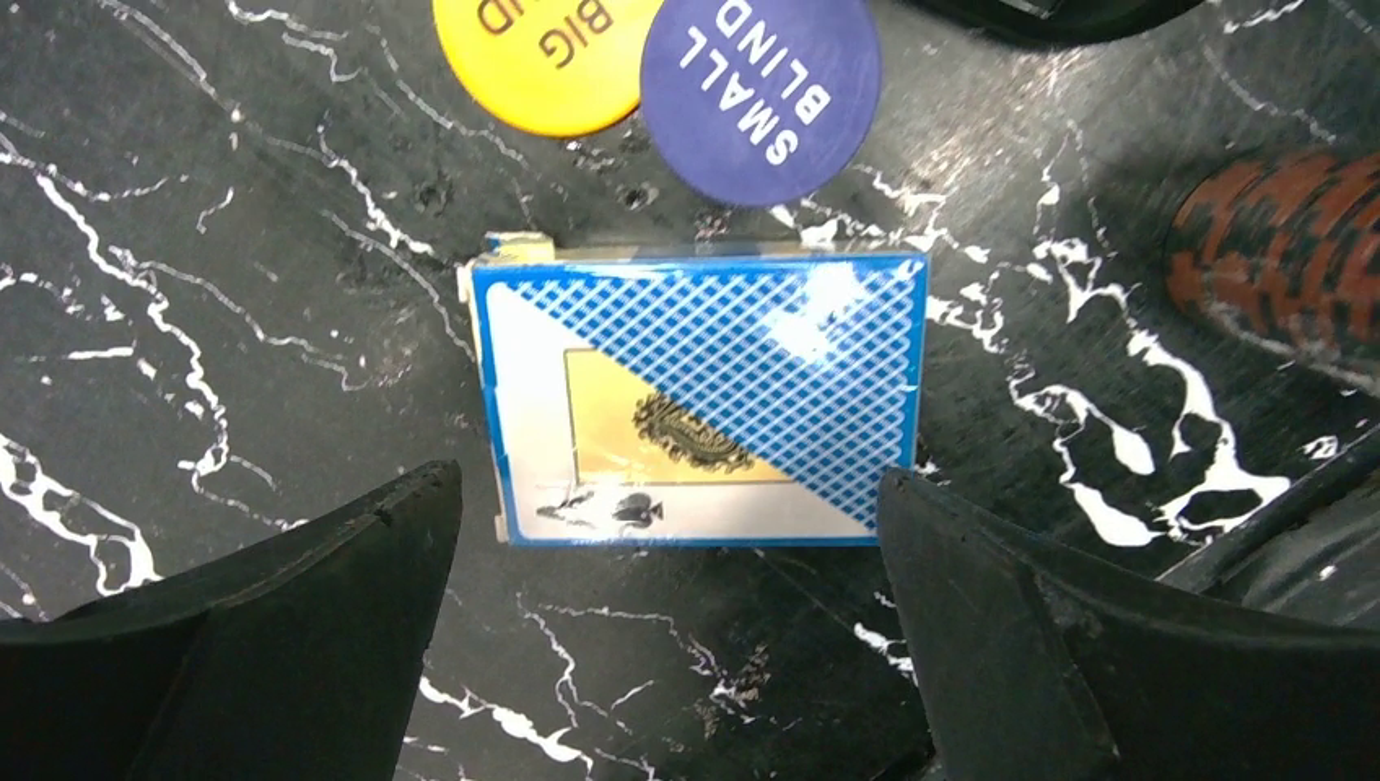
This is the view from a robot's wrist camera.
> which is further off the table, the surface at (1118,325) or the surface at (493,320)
the surface at (493,320)
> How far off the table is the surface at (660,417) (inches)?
~0.9 inches
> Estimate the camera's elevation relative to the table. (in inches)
~6.2 inches
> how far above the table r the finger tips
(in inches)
~1.0 inches
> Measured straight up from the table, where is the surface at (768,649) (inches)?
~0.0 inches
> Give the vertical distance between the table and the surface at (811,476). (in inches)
~0.9 inches
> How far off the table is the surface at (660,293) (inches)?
~0.9 inches
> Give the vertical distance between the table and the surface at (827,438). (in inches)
~0.9 inches
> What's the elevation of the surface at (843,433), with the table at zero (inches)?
~0.9 inches
